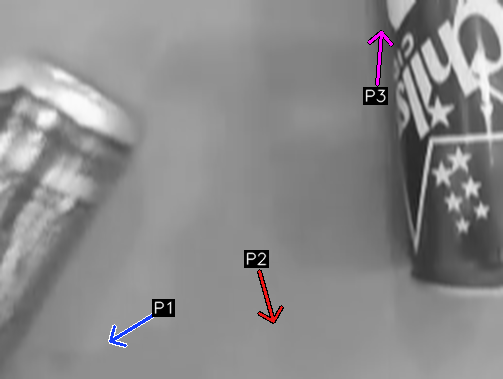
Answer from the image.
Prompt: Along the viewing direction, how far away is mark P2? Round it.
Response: roughly 26 centimeters

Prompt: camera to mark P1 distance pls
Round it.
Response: roughly 25 centimeters

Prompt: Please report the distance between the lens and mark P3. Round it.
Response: roughly 26 centimeters

